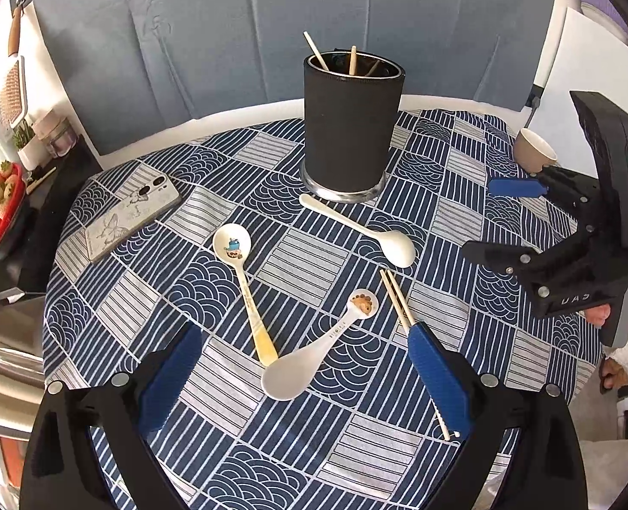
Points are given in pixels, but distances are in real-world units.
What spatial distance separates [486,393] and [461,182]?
37.9cm

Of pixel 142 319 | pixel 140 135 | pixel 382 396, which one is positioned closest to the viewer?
pixel 382 396

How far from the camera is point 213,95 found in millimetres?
403

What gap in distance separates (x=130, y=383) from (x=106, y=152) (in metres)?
0.583

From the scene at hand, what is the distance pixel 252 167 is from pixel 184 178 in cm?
10.6

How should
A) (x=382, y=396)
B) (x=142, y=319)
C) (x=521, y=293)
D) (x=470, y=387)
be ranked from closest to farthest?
1. (x=470, y=387)
2. (x=382, y=396)
3. (x=142, y=319)
4. (x=521, y=293)

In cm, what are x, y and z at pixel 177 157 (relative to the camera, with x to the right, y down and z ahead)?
(-22.6, -16.1, 37.5)

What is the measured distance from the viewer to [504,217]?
1.063 feet

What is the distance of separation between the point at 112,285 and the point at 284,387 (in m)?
0.244

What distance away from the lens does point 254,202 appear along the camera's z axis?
323 mm

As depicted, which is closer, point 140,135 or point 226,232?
point 226,232

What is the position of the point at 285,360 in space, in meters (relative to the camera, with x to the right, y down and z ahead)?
(-0.024, 0.090, 0.211)

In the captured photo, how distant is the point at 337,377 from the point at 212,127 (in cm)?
47.9

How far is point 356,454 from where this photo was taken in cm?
18.1

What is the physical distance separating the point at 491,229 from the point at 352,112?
0.253 meters

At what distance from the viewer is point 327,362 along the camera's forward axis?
8.94 inches

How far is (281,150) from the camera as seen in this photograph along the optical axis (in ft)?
1.250

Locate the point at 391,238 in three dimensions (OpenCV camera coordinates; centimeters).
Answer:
(8.5, -1.8, 28.1)

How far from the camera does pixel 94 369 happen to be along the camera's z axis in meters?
0.199

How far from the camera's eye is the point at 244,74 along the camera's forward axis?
38.6 centimetres

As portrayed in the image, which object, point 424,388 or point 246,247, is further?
point 246,247

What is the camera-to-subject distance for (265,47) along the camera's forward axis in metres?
0.348

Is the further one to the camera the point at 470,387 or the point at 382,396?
the point at 382,396
